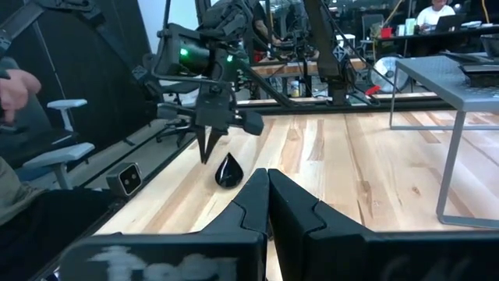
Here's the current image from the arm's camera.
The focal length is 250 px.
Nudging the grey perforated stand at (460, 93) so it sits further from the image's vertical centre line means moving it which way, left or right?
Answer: right
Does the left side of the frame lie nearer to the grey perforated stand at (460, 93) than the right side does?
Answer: no
